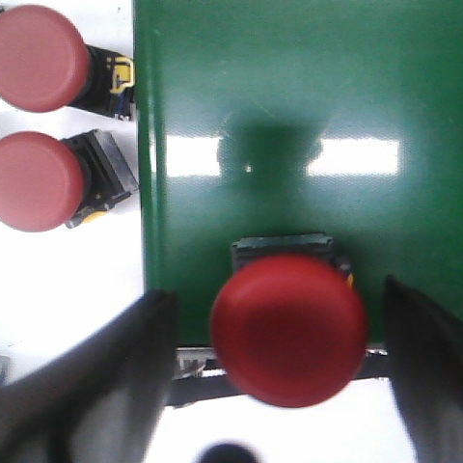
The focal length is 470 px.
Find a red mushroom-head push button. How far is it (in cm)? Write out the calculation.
Location: (289, 338)
Edge pixels: (211, 330), (366, 330)
Apparent size = 366 - 211 = 155 px
Physical size ~ 4.3 cm
Distance = focal length * physical size / apparent size = 470 * 4.3 / 155 = 13.0 cm
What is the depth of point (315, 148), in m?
0.18
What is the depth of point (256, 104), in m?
0.18
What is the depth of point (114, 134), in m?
0.25
